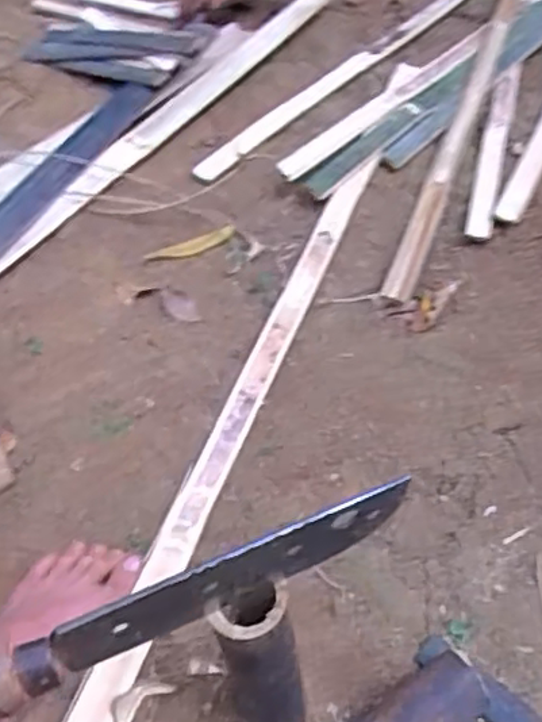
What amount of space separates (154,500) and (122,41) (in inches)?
29.52

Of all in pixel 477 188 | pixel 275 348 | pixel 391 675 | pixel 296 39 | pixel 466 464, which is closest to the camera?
pixel 391 675

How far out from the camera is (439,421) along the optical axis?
0.800 meters

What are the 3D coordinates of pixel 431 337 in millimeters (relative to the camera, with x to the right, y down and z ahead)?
(181, -26, 869)

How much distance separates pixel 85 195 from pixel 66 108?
22.7 cm

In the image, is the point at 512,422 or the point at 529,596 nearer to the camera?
the point at 529,596

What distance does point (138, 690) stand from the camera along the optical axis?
2.179ft

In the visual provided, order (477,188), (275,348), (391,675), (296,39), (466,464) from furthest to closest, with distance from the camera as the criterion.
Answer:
(296,39)
(477,188)
(275,348)
(466,464)
(391,675)

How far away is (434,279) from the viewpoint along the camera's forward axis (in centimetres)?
92.1

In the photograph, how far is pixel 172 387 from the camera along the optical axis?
87.1 centimetres

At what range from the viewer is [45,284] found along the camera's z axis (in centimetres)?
96.7

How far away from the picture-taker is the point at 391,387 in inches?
32.85

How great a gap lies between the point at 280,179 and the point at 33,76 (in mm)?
455

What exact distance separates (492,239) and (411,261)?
104mm

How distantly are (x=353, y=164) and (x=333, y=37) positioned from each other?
1.095 ft

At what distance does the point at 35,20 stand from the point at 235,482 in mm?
917

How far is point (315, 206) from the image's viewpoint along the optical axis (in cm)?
101.2

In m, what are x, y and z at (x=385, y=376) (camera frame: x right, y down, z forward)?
(0.126, 0.017, 0.845)

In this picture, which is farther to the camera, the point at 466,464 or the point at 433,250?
the point at 433,250

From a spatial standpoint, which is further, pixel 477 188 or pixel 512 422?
pixel 477 188

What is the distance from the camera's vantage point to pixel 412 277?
0.925 metres

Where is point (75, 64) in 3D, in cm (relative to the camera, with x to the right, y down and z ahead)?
(-29.3, -44.6, 121.4)

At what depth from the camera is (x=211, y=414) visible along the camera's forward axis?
84.4 cm
